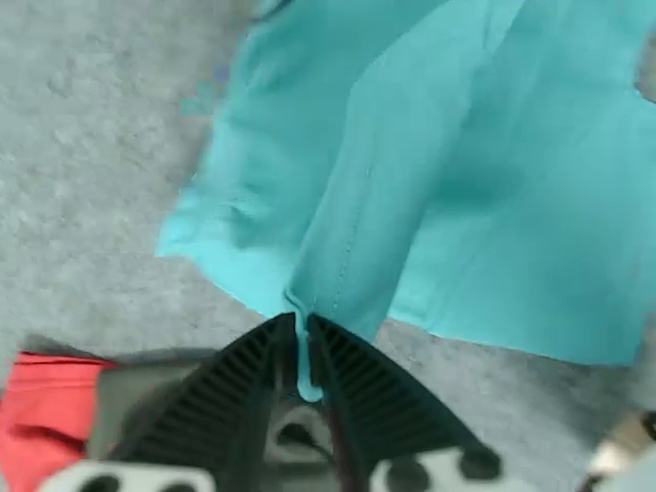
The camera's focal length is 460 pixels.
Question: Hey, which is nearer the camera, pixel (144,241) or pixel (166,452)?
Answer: pixel (166,452)

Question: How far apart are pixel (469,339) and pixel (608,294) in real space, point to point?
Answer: approx. 6.7 cm

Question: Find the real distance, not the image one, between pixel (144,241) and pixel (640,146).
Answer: approx. 25.5 cm

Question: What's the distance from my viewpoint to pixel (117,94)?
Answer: approx. 25.7 cm

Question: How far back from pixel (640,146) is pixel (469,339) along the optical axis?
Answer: approx. 3.5 cm

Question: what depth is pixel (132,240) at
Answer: approx. 27.5 cm

